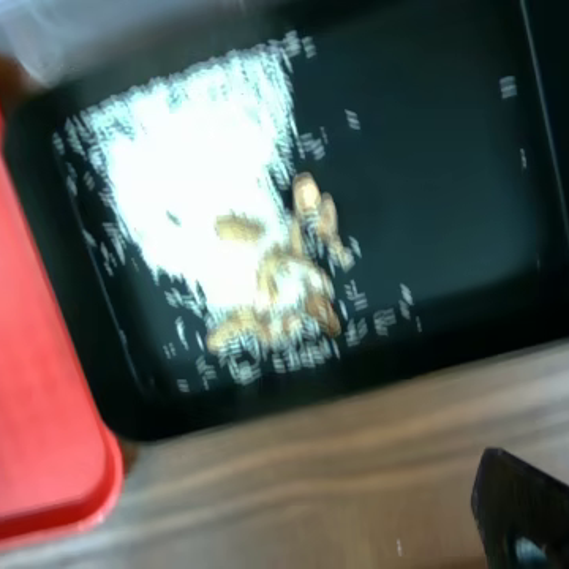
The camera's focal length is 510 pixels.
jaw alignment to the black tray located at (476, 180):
right 12.5 cm and up 1.1 cm
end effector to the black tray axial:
18.6 cm
